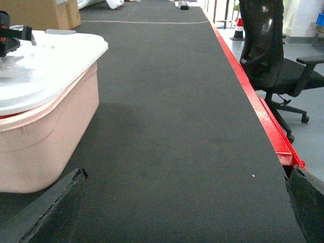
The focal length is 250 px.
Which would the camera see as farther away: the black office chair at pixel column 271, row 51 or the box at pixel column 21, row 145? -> the black office chair
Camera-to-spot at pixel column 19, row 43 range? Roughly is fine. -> 37 cm
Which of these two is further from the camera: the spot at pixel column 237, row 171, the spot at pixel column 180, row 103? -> the spot at pixel column 180, row 103
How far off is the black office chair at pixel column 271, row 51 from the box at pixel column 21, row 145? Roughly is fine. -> 161 cm
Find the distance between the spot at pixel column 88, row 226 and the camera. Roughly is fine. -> 34 cm
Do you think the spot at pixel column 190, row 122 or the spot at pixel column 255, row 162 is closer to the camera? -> the spot at pixel column 255, row 162
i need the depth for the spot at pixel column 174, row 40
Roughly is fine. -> 112 cm
